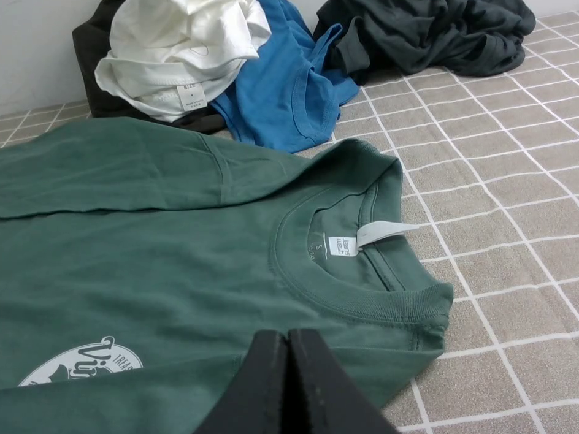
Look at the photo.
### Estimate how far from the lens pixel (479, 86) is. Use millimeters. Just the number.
604

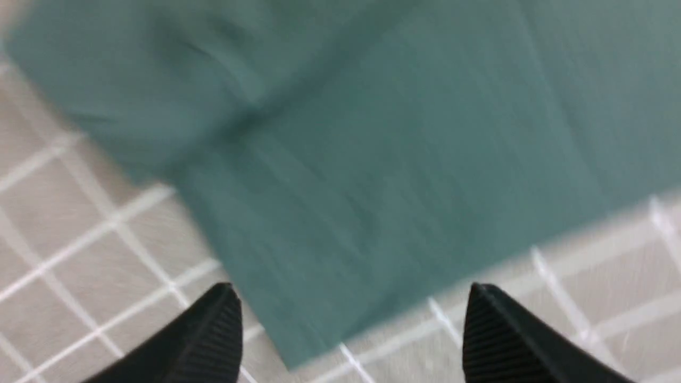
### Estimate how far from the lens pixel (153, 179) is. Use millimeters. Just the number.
196

